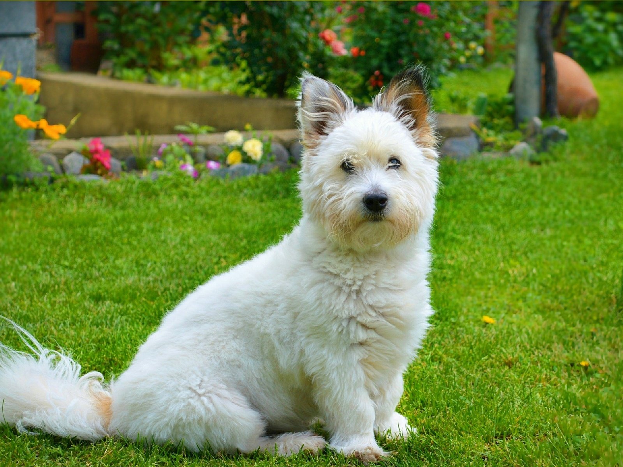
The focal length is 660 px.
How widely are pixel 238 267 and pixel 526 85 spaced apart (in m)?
6.66

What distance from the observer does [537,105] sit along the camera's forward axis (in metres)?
8.58

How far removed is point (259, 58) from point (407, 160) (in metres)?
5.67

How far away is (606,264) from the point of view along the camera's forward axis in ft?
15.8

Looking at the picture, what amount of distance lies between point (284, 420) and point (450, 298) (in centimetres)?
182

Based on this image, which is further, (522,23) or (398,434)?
(522,23)

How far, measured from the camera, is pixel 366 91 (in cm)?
809

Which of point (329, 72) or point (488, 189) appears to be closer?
point (488, 189)

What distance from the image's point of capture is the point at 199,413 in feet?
8.59

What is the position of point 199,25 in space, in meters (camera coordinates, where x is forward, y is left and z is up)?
(9.21, 1.57, 2.91)

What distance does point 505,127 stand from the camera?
8516 millimetres

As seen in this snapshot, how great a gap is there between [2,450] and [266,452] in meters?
1.10

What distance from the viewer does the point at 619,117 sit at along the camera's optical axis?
30.9ft

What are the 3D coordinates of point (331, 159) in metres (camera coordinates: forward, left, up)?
(2.69, -0.08, 0.30)

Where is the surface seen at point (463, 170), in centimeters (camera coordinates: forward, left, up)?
(689, -159, 66)

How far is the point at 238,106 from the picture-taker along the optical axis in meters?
8.04

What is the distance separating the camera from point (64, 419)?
276cm

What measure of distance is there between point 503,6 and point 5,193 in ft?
41.8

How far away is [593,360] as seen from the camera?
3631 millimetres

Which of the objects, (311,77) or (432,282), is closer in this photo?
(311,77)

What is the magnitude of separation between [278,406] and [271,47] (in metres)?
5.83

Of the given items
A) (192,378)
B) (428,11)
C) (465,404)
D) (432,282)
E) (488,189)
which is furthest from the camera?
(428,11)

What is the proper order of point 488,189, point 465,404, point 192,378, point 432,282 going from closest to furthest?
point 192,378, point 465,404, point 432,282, point 488,189
